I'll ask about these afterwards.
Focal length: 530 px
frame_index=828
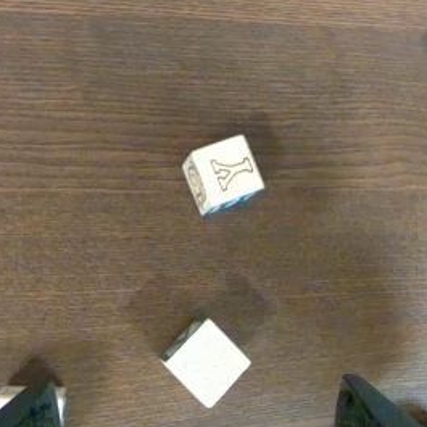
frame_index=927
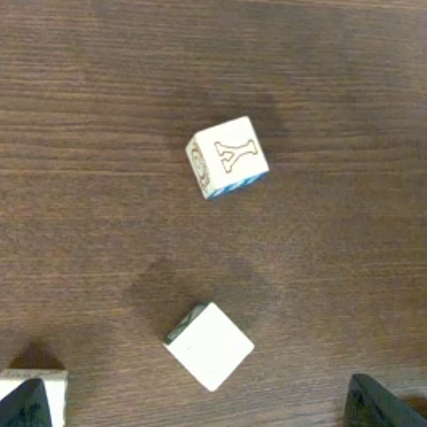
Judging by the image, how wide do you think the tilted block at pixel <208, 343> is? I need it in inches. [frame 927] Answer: ~1.3 inches
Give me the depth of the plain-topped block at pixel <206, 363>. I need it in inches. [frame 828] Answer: ~9.8 inches
